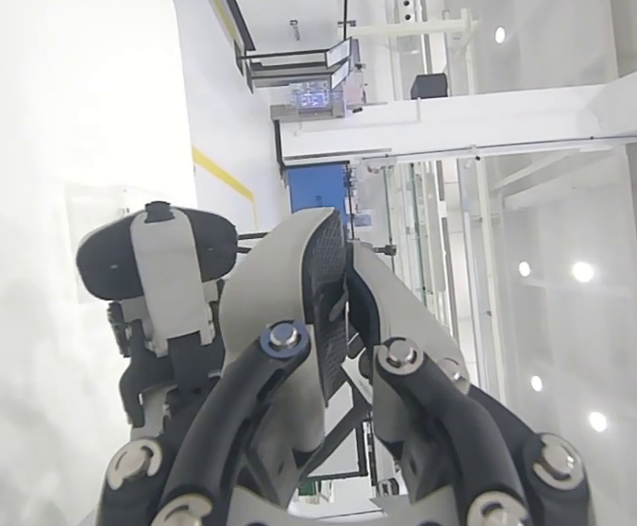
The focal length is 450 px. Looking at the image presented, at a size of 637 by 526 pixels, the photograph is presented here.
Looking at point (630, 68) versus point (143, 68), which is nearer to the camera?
point (143, 68)

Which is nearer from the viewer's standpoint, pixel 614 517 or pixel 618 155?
pixel 618 155

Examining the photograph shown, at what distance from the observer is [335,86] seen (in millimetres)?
3674

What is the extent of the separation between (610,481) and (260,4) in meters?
4.788

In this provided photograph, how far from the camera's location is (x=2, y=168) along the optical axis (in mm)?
282

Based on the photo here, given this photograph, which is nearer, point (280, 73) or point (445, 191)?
point (280, 73)

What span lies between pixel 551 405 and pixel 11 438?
509.6 centimetres

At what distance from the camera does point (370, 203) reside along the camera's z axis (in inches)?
199.23

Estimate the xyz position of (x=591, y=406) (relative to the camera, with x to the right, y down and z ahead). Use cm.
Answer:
(252.5, 132.0, 385.2)

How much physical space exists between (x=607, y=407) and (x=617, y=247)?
4.684 ft

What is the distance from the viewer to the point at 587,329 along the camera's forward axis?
3.805 m

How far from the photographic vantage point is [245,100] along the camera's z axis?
3183mm

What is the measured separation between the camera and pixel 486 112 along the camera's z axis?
3.607 m

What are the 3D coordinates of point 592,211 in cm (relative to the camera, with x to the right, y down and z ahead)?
(242.6, -46.2, 360.5)

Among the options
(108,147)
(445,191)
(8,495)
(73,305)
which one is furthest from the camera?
(445,191)

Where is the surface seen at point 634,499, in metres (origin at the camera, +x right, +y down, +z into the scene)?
(2.632, 1.957, 3.454)

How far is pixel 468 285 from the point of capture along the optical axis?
17.462ft

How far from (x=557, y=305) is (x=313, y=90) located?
3198mm

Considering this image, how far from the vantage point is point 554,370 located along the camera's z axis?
14.130ft

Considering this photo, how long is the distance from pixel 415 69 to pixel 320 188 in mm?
2045

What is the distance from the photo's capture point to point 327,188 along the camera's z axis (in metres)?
4.442

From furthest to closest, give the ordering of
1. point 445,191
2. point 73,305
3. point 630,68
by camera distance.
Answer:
point 445,191 → point 630,68 → point 73,305

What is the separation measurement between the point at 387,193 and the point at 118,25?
4949 millimetres
